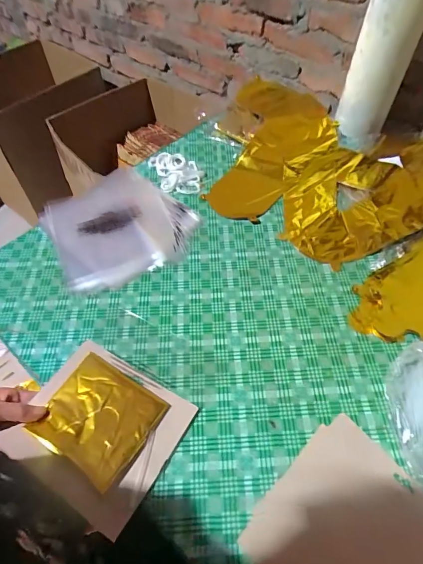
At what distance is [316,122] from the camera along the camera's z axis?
2.475 feet

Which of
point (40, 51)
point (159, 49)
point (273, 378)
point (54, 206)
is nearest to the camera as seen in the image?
point (273, 378)

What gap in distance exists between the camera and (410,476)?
0.413 m

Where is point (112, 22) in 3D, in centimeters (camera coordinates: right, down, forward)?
(-33.5, -88.2, 121.1)

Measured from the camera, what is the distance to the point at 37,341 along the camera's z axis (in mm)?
511

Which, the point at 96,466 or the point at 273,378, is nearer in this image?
the point at 96,466

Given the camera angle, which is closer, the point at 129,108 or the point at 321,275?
the point at 321,275

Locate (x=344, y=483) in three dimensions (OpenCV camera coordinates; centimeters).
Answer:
(15.6, 23.6, 41.6)

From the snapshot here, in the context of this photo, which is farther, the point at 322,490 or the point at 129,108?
the point at 129,108

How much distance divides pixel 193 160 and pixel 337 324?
44.0 cm

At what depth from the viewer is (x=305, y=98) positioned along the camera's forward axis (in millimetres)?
798

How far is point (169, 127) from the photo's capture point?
50.73 inches

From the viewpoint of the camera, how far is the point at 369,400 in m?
0.465

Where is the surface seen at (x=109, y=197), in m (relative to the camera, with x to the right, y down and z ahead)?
(-0.191, -0.159, 0.668)

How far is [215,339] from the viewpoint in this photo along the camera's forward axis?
518mm

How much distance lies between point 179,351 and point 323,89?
779 millimetres

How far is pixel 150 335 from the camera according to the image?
52.2cm

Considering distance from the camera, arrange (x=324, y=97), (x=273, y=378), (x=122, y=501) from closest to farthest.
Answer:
(x=122, y=501)
(x=273, y=378)
(x=324, y=97)

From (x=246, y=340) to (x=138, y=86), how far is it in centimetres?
110.2

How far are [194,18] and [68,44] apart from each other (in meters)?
0.704

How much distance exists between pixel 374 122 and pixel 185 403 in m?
0.694

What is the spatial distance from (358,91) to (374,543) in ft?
2.538

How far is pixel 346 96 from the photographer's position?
745 millimetres
